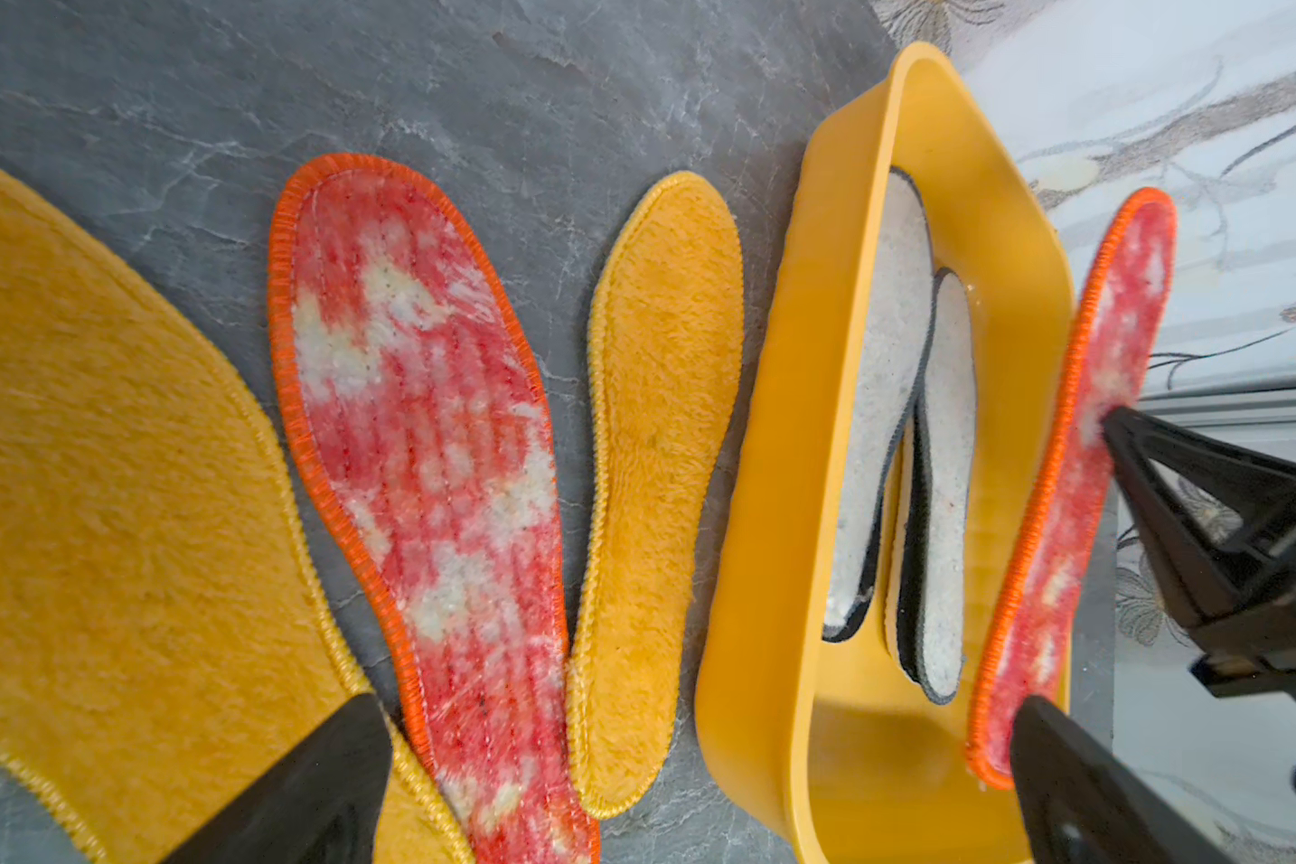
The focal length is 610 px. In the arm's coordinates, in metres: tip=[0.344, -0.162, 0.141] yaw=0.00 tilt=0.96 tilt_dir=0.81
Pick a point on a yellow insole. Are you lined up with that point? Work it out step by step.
Yellow insole: at (669, 297)
Where the gripper would land if lowered vertically: (429, 623)
Error right in the image ≈ 0.089 m
Error up in the image ≈ 0.111 m
Image right, in the arm's axes = (cos(yaw), sin(yaw)) = (cos(0.00), sin(0.00)) = (1.000, 0.000)
Image up, in the arm's axes = (-sin(yaw), cos(yaw)) = (0.000, 1.000)
Move = error right × image right + error up × image up = 0.089 × (1.000, 0.000) + 0.111 × (0.000, 1.000) = (0.089, 0.111) m
Goal = tip + move = (0.344, -0.162) + (0.089, 0.111) = (0.433, -0.051) m
Distance to move = √(0.089² + 0.111²) = 0.142 m
Lined up (within 0.02 m)? 0.142 ≥ 0.02, so no
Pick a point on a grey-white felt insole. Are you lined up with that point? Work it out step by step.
Grey-white felt insole: at (898, 309)
Where the gripper would land if lowered vertically: (429, 623)
Error right in the image ≈ 0.235 m
Error up in the image ≈ 0.131 m
Image right, in the arm's axes = (cos(yaw), sin(yaw)) = (cos(0.00), sin(0.00)) = (1.000, 0.000)
Image up, in the arm's axes = (-sin(yaw), cos(yaw)) = (0.000, 1.000)
Move = error right × image right + error up × image up = 0.235 × (1.000, 0.000) + 0.131 × (0.000, 1.000) = (0.235, 0.131) m
Goal = tip + move = (0.344, -0.162) + (0.235, 0.131) = (0.579, -0.031) m
Distance to move = √(0.235² + 0.131²) = 0.269 m
Lined up (within 0.02 m)? 0.269 ≥ 0.02, so no
